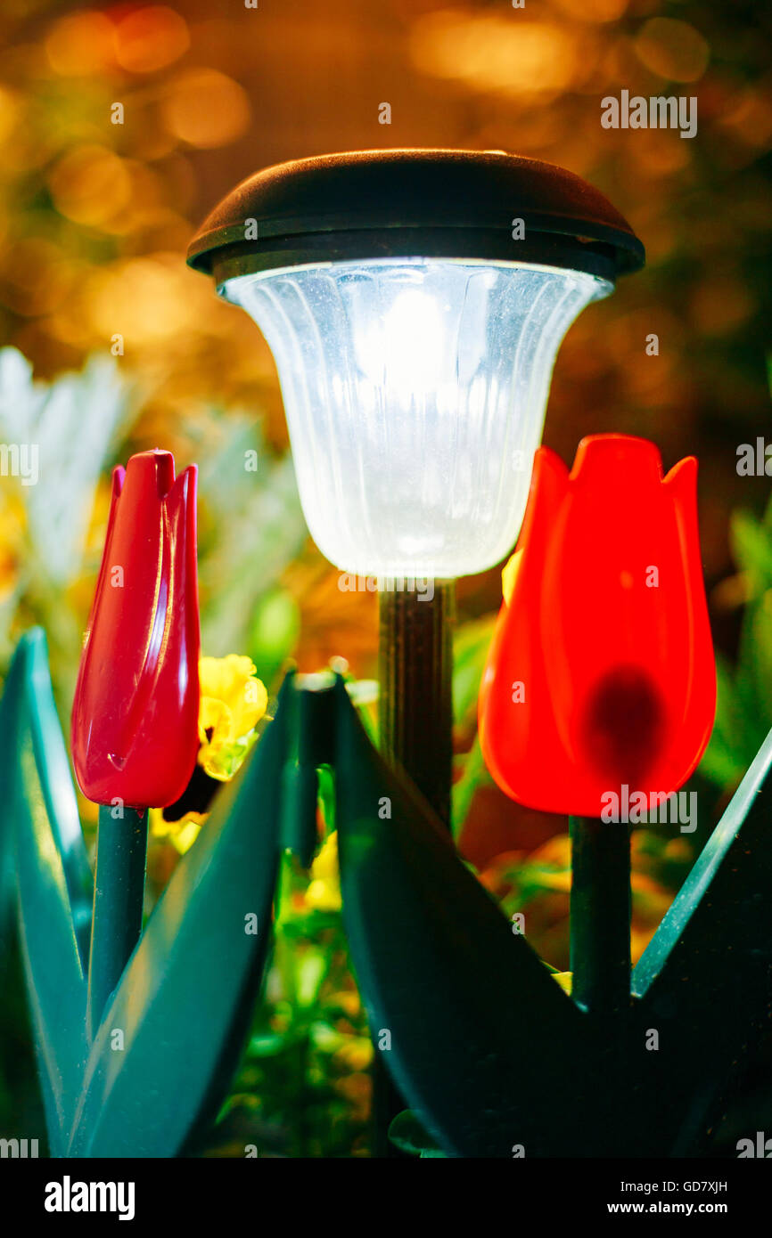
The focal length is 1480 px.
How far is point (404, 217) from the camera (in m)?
0.339
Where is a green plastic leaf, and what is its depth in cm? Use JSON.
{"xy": [191, 978], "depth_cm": 34.5}
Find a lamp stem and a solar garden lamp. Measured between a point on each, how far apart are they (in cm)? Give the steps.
Lamp stem: pixel (413, 739), depth ≈ 39.5 cm
Solar garden lamp: pixel (416, 373), depth ≈ 37.8 cm
Offset across the image ≈ 9.5 cm
Depth offset = 39.5 - 37.8 = 1.7 cm
Straight-line distance = √(offset across the image² + depth offset²) = √(9.5² + 1.7²) = 9.7 cm
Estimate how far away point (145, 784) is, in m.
0.365
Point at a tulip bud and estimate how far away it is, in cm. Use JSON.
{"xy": [142, 644], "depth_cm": 36.3}
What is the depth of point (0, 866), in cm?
41.3
